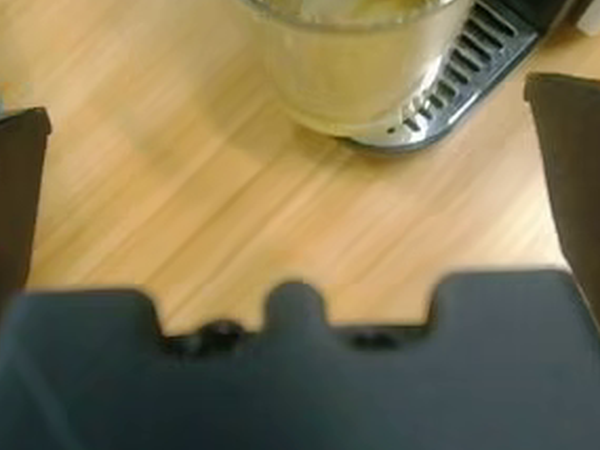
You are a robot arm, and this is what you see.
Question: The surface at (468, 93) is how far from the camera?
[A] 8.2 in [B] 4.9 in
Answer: [A]

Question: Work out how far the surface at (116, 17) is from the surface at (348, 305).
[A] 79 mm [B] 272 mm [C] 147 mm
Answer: [C]

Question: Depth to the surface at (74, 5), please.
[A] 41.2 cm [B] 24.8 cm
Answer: [B]

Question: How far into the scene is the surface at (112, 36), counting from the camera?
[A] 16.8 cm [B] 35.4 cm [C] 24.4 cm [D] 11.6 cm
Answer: [C]

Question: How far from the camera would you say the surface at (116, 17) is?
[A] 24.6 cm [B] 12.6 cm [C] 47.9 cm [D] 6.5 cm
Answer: [A]

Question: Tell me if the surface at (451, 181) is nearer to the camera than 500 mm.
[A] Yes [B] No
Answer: [A]

